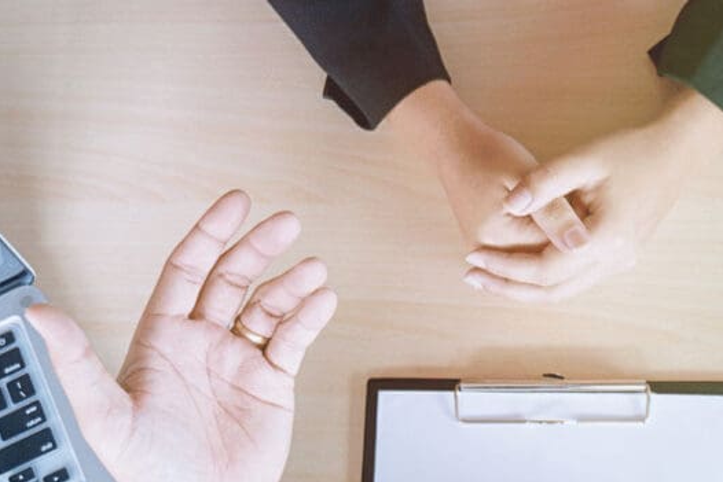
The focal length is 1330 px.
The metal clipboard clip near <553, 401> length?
around 11.4 cm
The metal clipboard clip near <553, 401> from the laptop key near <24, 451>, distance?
About 31.5 cm apart.
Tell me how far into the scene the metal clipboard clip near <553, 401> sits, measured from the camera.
The camera is 78.8 cm from the metal clipboard clip near <553, 401>.
